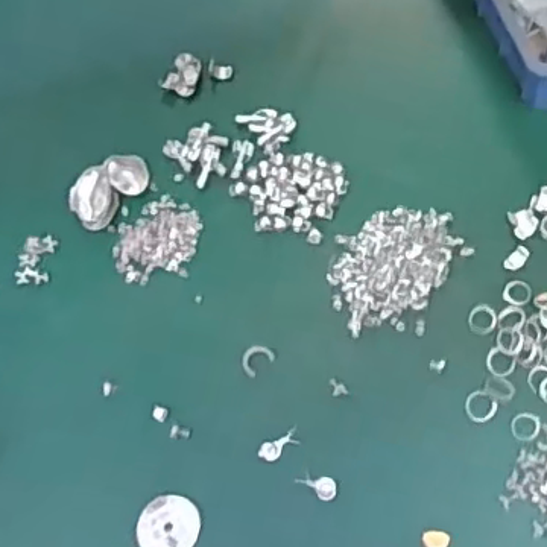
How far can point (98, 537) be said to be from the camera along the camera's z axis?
24.39 inches

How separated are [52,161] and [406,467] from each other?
394 mm

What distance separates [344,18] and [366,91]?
8.3 cm

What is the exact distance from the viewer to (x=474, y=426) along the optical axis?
58.6 centimetres

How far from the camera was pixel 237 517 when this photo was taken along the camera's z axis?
60.1cm

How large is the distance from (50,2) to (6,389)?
14.44 inches

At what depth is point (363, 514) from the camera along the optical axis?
58.5 cm

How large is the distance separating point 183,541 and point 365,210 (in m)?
0.28

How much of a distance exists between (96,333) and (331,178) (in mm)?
217

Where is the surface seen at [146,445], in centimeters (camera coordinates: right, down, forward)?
(-8.8, 12.4, 63.7)

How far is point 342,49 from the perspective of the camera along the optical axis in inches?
29.18

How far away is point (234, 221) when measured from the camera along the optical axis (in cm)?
69.4

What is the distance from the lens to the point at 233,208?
69.9cm

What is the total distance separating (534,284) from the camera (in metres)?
0.62

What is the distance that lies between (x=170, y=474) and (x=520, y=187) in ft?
1.12

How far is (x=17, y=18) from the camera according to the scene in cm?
82.6

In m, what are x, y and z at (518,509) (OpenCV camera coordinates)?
(0.166, 0.160, 0.556)

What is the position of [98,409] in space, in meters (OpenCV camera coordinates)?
(-0.125, 0.099, 0.656)
